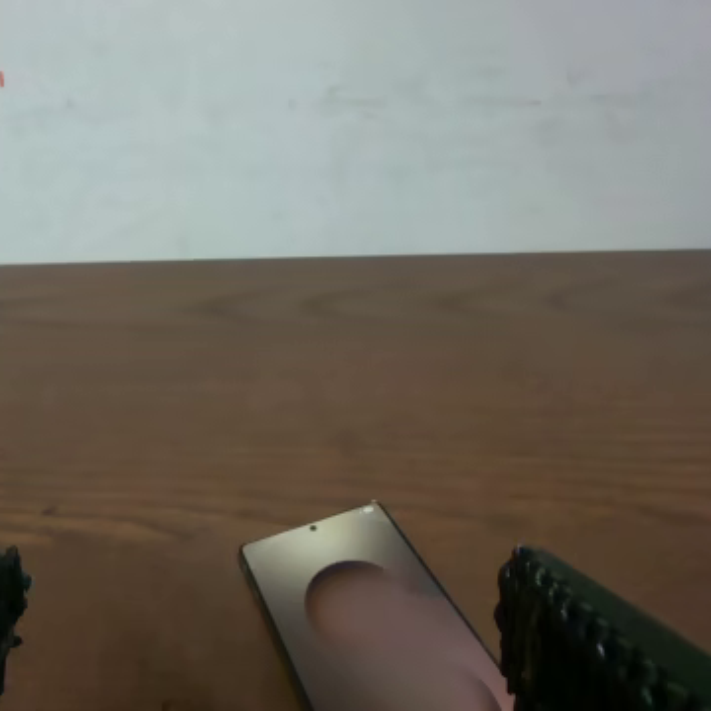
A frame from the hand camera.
1. lateral offset of the phone at (x=378, y=642) from the gripper fingers?
A: left: 1.9 inches
B: right: 1.9 inches
B
2. Distance the end effector must still advance to draw level with the phone at (x=378, y=642)?
A: 7.6 inches
B: 4.5 inches
B
